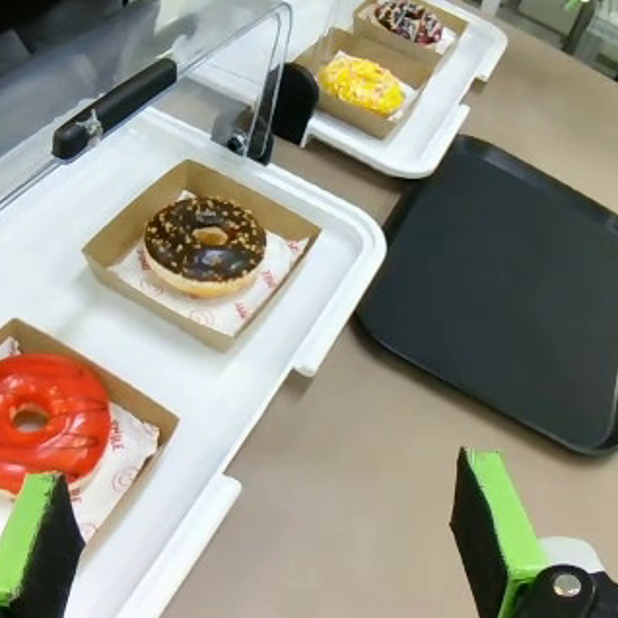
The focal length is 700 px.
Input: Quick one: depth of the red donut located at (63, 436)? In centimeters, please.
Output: roughly 38.6 centimeters
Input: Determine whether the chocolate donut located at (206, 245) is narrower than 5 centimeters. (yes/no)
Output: no
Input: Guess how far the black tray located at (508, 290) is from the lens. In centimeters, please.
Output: roughly 59.9 centimeters
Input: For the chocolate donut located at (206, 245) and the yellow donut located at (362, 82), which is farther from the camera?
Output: the yellow donut
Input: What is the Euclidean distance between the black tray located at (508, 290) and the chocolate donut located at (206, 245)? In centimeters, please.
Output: roughly 27.8 centimeters
